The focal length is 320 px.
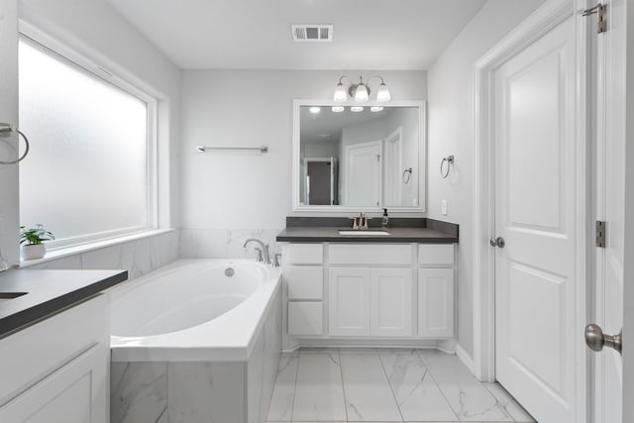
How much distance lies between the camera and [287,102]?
291cm

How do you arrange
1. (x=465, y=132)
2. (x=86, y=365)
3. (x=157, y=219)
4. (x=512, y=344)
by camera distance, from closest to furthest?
(x=86, y=365) < (x=512, y=344) < (x=465, y=132) < (x=157, y=219)

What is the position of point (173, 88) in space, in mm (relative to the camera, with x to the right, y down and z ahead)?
(-1240, -1065, 2777)

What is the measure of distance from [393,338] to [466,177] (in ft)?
4.15

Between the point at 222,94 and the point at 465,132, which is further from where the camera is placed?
the point at 222,94

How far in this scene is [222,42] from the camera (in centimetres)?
242

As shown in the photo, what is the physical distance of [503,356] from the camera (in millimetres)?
1898

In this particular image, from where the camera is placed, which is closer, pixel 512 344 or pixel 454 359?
pixel 512 344

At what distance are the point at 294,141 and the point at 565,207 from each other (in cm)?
207

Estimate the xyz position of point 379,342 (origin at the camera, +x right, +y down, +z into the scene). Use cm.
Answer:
(48, 101, 247)

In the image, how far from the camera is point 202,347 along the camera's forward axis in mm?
1211

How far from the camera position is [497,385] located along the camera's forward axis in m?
1.95

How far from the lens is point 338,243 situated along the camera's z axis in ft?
7.79

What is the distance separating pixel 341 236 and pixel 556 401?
1463 mm

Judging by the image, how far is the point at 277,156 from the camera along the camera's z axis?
2924 millimetres

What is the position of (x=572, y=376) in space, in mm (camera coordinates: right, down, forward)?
(1089, 706, 1368)

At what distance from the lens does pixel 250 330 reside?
1.37m

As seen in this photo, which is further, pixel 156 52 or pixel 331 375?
pixel 156 52

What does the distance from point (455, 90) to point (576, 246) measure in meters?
1.45

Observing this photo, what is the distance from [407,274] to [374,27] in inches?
69.4

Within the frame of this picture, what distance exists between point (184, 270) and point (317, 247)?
108 cm

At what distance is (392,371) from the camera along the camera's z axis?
6.96 feet

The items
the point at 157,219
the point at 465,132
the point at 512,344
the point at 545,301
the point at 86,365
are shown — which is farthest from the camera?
the point at 157,219
